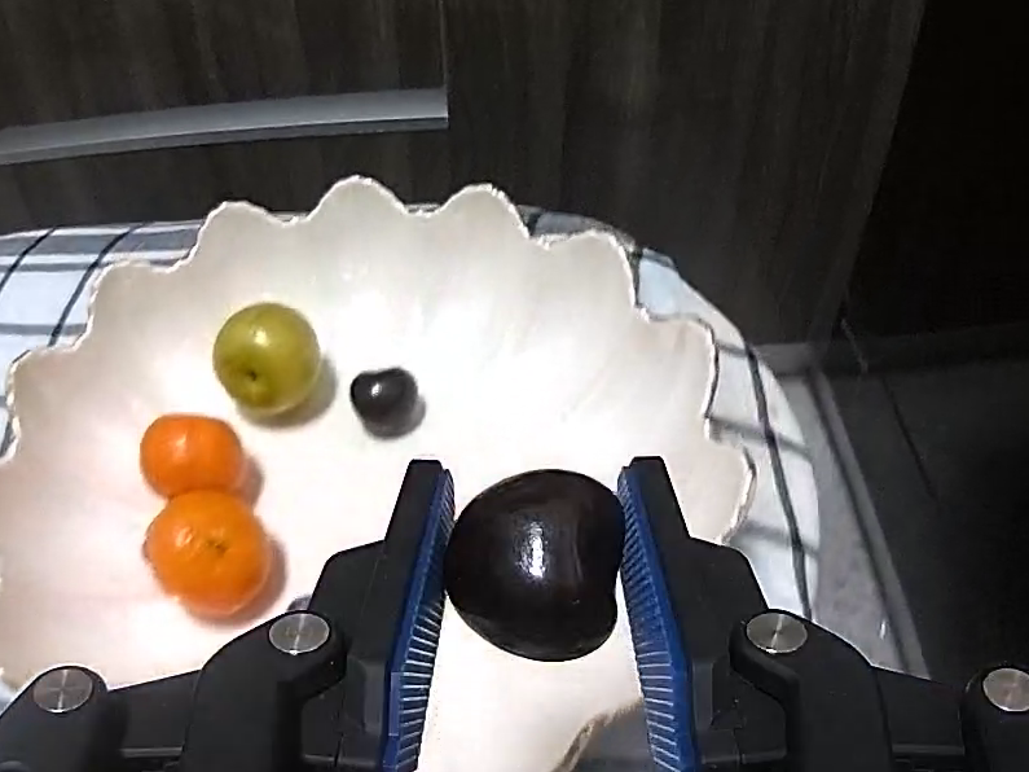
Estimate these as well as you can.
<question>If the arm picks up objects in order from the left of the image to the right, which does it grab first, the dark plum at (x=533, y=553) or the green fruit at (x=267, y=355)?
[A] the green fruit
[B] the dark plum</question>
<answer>[A] the green fruit</answer>
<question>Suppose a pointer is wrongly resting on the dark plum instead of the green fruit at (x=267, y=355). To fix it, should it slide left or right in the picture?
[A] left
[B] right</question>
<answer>[A] left</answer>
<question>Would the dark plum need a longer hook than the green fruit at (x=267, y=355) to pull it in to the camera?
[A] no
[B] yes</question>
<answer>[A] no</answer>
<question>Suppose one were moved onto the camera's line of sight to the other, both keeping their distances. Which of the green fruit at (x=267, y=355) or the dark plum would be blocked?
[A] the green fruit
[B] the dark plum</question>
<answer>[A] the green fruit</answer>
